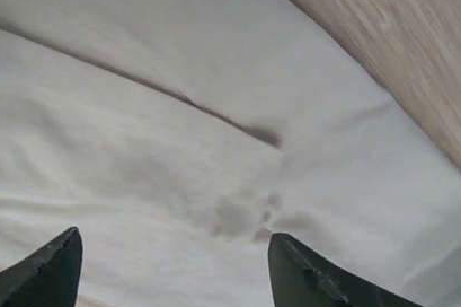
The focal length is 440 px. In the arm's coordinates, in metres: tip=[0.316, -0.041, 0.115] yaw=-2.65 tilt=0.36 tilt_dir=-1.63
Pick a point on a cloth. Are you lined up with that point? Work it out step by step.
Cloth: at (108, 76)
Spot straight below the gripper: (142, 119)
Gap right in the picture ≈ -0.015 m
Gap up in the picture ≈ 0.024 m
Picture right, in the arm's axes = (cos(yaw), sin(yaw)) = (cos(-2.65), sin(-2.65)) = (-0.882, -0.472)
Picture up, in the arm's axes = (-sin(yaw), cos(yaw)) = (0.472, -0.882)
Move = gap right × picture right + gap up × picture up = -0.015 × (-0.882, -0.472) + 0.024 × (0.472, -0.882) = (0.025, -0.014) m
Target = tip + move = (0.316, -0.041) + (0.025, -0.014) = (0.341, -0.055) m
Distance to move = √(0.025² + (-0.014)²) = 0.029 m
Lined up (within 0.02 m)? 0.029 ≥ 0.02, so no
